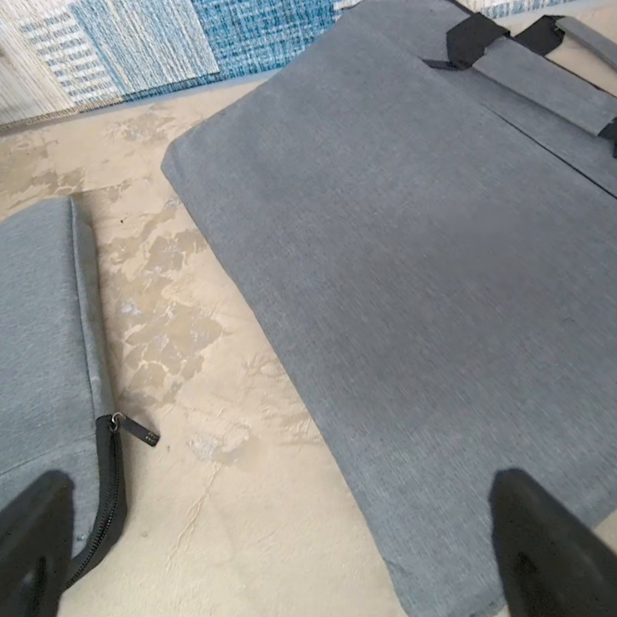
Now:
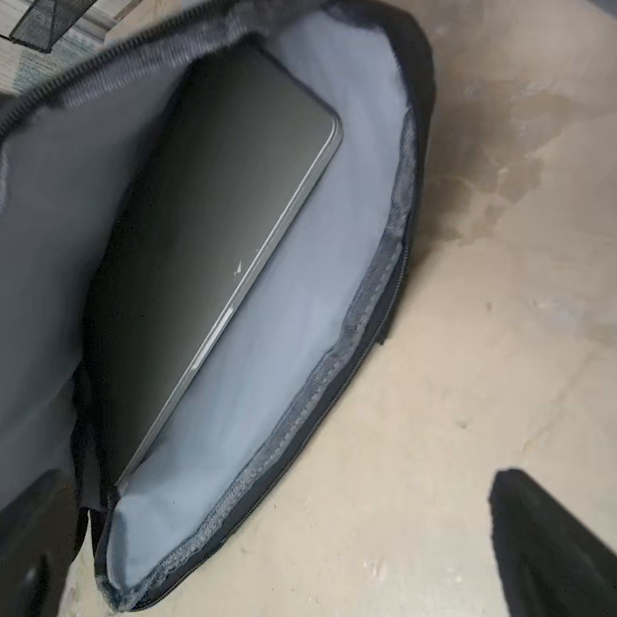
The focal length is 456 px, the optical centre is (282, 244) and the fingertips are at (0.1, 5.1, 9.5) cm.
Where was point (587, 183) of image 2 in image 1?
[221, 371]
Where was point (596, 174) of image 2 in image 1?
[226, 366]
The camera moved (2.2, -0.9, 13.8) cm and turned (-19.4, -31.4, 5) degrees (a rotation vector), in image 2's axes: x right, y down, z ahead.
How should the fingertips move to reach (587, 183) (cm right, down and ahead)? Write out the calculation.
Match in image 1: (221, 371)
Lens distortion: small
Corrected for the turn = (221, 371) rotated by (19.4, 31.4, -5) degrees = (488, 207)
Disparity in x = 488 − 587 = -99 px
Pixels from centre = 488 − 282 = 206 px
Depth = (focal length × move right − pixels from centre × move ahead) ÷ disparity = (456 × 2.2 − 206 × 13.8) ÷ (-99) = (1003.2 − 2842.8) ÷ (-99) = -1839.6 ÷ (-99) = 18.6 cm
Right of the camera ≈ 12.5 cm
Down from the camera ≈ -2.3 cm
From the fingertips = (right, down, depth) − fingertips = (12.5, -2.3, 18.6) − (0.1, 5.1, 9.5) = (12.4, -7.4, 9.1) cm
If I closed now, would that point be between the fingertips? no
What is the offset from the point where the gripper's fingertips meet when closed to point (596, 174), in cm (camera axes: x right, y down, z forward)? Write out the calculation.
Match in image 1: (226, 366)
Lens distortion: small
Corrected for the turn = (226, 366) rotated by (19.4, 31.4, -5) degrees = (494, 202)
Disparity in x = 494 − 596 = -102 px
Pixels from centre = 494 − 282 = 212 px
Depth = (focal length × move right − pixels from centre × move ahead) ÷ disparity = (456 × 2.2 − 212 × 13.8) ÷ (-102) = (1003.2 − 2925.6) ÷ (-102) = -1922.4 ÷ (-102) = 18.8 cm
Right of the camera ≈ 12.9 cm
Down from the camera ≈ -2.7 cm
From the fingertips = (right, down, depth) − fingertips = (12.9, -2.7, 18.8) − (0.1, 5.1, 9.5) = (12.8, -7.8, 9.3) cm
If I closed now, would that point be between the fingertips? no
